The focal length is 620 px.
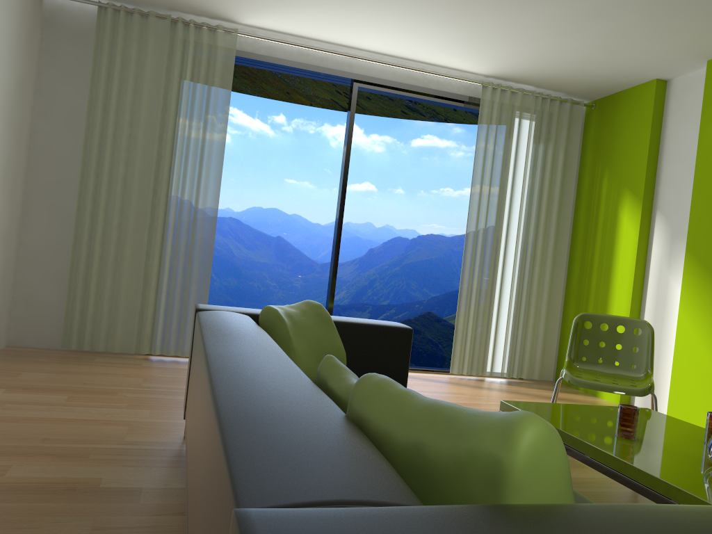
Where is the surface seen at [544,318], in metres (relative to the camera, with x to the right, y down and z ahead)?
(1.70, 0.46, 5.59)

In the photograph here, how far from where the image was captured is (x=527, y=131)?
549cm

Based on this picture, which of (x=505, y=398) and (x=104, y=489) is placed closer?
(x=104, y=489)

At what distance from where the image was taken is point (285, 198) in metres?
11.3

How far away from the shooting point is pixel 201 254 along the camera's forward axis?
4.78 m

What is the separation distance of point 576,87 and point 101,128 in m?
3.94

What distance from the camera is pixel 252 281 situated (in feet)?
36.7

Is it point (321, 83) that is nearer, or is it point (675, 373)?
point (675, 373)

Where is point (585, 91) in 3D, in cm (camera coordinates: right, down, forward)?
(203, -155, 546)

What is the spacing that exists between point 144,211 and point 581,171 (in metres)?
3.89

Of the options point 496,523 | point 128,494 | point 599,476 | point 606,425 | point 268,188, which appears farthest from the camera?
point 268,188

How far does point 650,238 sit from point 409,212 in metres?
6.73

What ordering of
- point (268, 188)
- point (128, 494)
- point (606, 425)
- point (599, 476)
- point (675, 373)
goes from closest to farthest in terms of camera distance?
point (128, 494)
point (606, 425)
point (599, 476)
point (675, 373)
point (268, 188)

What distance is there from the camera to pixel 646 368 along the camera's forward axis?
11.5 feet

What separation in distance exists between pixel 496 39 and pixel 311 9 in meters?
1.37

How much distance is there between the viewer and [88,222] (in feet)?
14.9

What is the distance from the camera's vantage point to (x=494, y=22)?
4.22m

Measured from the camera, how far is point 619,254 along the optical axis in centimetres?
513

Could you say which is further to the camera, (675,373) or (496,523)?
(675,373)

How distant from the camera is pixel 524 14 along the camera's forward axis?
4.03 metres

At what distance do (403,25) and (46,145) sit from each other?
2775 millimetres

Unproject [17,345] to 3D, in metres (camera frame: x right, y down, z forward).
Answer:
(-2.51, 0.58, 4.57)

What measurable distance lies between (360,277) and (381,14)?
751 cm
